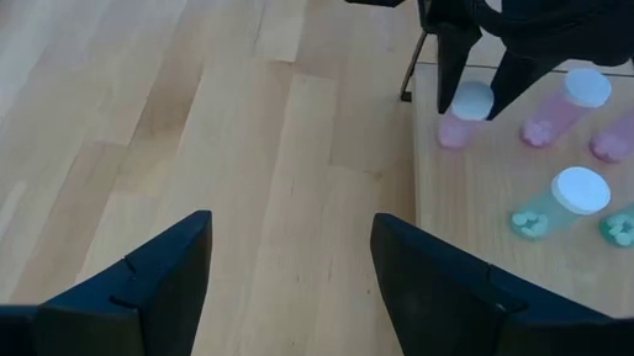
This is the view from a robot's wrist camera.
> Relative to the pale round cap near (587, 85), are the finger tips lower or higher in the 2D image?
lower
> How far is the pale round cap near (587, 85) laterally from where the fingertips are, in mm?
right by 200 millimeters
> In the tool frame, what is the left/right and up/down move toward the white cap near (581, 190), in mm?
right by 170 millimeters, then down by 34 millimeters
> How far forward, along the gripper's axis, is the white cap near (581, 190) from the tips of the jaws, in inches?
roughly 4.2 inches
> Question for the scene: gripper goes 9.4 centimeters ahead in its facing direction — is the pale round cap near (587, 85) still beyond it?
yes
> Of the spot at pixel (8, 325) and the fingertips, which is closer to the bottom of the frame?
the spot at pixel (8, 325)
